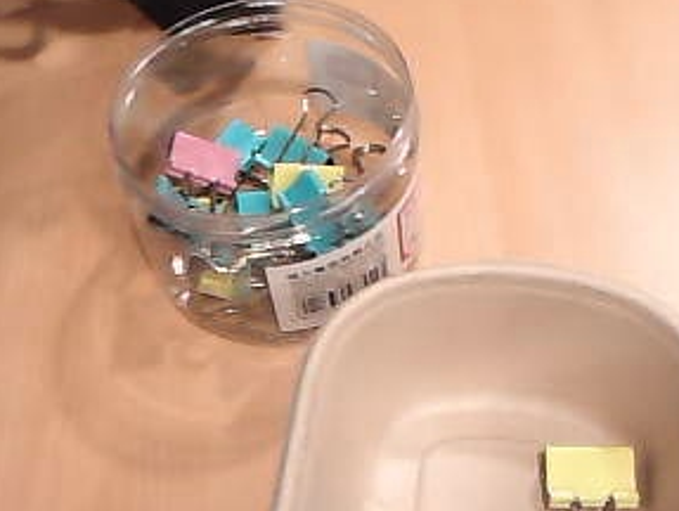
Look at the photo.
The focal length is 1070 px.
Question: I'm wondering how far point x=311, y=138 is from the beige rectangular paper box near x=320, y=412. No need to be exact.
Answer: Around 14 centimetres.

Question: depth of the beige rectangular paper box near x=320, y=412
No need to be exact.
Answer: The depth is 29 centimetres.

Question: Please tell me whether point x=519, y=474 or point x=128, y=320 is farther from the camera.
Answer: Point x=128, y=320 is farther.

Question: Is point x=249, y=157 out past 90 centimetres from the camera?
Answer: no

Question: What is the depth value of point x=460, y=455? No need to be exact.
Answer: Its depth is about 32 centimetres.

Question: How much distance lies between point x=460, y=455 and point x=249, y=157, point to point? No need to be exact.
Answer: They're about 13 centimetres apart.

